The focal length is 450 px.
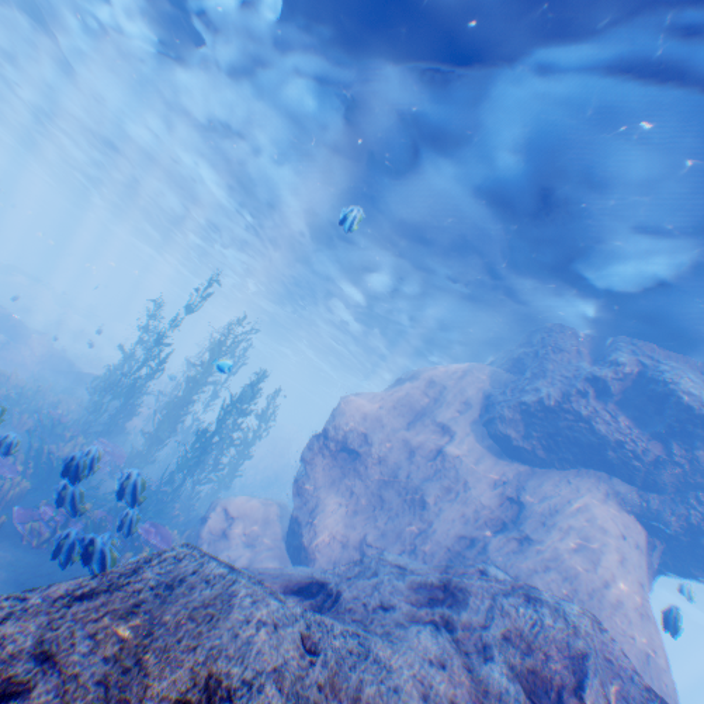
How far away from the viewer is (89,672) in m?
2.61

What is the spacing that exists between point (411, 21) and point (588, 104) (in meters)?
3.53

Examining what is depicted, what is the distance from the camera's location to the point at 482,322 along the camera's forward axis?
696 inches

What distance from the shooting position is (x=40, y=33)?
54.7ft

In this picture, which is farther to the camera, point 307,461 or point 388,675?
point 307,461

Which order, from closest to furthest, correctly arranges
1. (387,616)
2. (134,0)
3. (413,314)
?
(387,616), (134,0), (413,314)

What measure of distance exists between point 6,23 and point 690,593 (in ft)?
103

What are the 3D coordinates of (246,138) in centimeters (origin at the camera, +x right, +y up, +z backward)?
(-372, 757, -1509)

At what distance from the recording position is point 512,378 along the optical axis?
15.5 meters

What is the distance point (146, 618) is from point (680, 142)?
9640 mm

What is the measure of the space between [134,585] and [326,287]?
72.8ft

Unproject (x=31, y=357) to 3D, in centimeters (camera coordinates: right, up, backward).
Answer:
(-1669, -22, -2263)

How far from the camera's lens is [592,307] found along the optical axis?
12.9 m

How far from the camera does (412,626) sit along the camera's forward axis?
5048 mm

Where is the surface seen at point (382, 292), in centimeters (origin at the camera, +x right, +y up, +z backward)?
(140, 283, -2082)

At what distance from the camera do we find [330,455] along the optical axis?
13828mm

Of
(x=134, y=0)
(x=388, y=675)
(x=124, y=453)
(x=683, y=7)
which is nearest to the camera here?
(x=388, y=675)

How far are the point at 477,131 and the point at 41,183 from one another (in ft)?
204

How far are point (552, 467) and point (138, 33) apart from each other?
17711 millimetres

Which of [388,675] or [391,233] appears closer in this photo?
[388,675]

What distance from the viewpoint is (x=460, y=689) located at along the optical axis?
4.39m

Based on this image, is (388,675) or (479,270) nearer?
(388,675)

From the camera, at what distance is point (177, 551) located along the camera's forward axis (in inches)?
150
